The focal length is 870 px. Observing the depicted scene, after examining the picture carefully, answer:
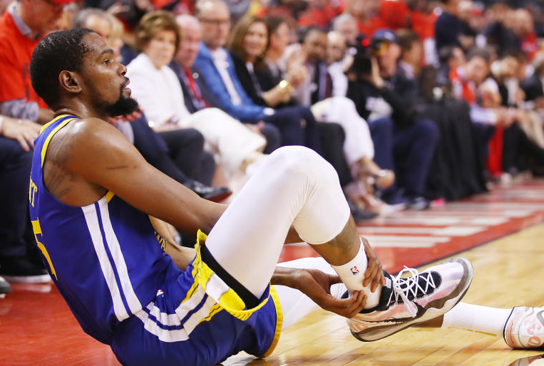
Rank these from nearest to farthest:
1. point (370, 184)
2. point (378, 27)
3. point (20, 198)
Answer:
point (20, 198), point (370, 184), point (378, 27)

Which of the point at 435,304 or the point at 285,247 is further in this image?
the point at 285,247

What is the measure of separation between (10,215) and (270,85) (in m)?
2.79

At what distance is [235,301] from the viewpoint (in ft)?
7.13

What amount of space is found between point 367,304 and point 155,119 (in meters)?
2.94

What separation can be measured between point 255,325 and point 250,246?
36 centimetres

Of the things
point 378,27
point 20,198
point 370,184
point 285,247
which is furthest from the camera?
point 378,27

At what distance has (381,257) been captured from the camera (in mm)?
4487

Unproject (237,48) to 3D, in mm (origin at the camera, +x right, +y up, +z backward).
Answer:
(-246, 973, -6263)

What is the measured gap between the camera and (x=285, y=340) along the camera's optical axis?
282 centimetres

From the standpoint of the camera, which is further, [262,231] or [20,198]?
[20,198]

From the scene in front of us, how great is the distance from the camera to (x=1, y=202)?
409cm

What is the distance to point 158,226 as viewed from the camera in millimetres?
2510

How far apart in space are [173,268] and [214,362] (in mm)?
278

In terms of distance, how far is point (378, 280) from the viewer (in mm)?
2331

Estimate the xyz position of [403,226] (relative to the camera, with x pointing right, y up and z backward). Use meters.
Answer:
(0.89, -0.29, -5.88)

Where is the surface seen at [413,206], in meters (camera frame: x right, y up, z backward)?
(1.15, -0.19, -7.04)

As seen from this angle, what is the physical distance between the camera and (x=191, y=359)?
2302 millimetres

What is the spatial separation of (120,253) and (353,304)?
0.63m

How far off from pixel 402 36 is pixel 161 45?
3.08m

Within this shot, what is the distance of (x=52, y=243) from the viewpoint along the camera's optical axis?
7.43 feet

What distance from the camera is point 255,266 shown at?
2133 millimetres
